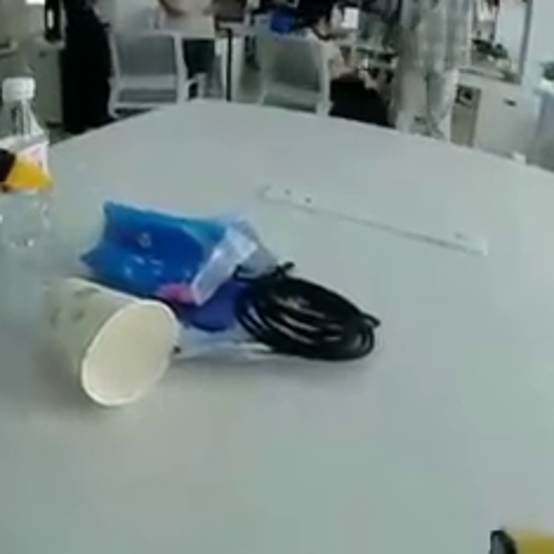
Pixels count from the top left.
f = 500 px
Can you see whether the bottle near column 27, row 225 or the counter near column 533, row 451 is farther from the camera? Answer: bottle
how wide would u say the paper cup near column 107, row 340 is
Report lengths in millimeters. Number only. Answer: 84
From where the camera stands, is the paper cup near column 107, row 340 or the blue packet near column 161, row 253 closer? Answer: paper cup
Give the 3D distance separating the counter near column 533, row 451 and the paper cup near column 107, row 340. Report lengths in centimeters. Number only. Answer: 29.3
